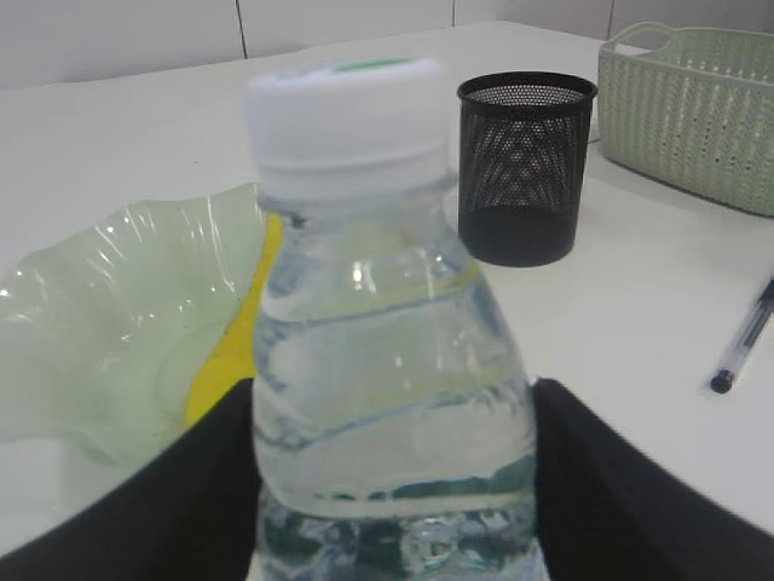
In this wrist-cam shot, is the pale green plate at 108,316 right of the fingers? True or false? false
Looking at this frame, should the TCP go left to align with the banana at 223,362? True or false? true
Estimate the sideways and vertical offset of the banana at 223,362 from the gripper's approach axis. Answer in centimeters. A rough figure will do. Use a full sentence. The alignment correction needed for the banana at 223,362 in the gripper's own frame is 7 cm left and 5 cm down.
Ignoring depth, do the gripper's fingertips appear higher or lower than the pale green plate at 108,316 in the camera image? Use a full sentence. The gripper's fingertips are lower in the camera image.
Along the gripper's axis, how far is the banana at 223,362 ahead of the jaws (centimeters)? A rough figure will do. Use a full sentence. The remaining forward travel before the fingers are even with the banana at 223,362 is 12 cm.
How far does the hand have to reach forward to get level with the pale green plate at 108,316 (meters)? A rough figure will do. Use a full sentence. Moving straight along its axis, the tool tip reaches the level of the pale green plate at 108,316 after 0.18 m.
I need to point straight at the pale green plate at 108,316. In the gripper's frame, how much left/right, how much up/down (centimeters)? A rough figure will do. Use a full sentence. To center the pale green plate at 108,316 on the tool axis, the gripper moves 15 cm left and 6 cm down.
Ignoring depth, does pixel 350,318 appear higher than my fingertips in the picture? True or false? True.
